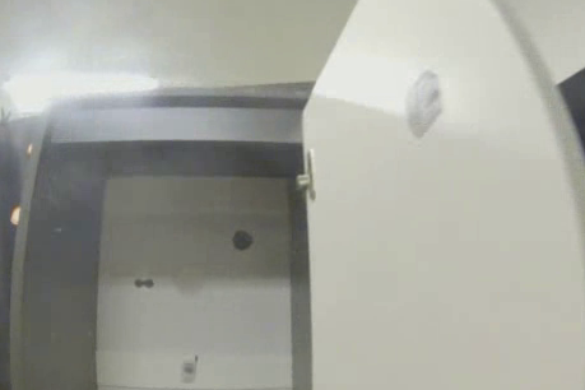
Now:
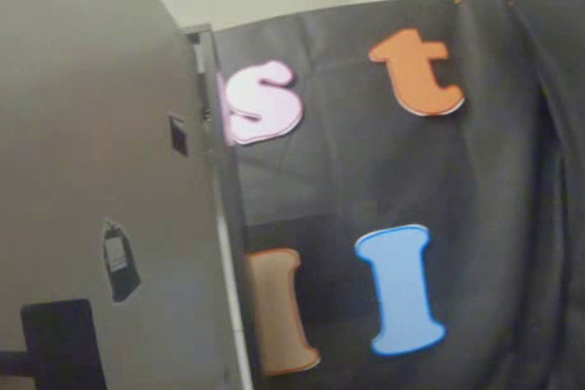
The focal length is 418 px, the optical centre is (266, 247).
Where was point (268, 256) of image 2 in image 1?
hidden
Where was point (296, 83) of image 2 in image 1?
hidden
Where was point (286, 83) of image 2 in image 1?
hidden
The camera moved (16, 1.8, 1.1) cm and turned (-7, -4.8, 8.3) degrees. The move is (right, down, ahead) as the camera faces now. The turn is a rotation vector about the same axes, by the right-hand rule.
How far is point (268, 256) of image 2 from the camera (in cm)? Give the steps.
Same point in image 1: hidden, so can't triangulate
Estimated depth ≈ 92.8 cm
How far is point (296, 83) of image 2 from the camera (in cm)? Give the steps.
Same point in image 1: hidden, so can't triangulate
Estimated depth ≈ 91.1 cm
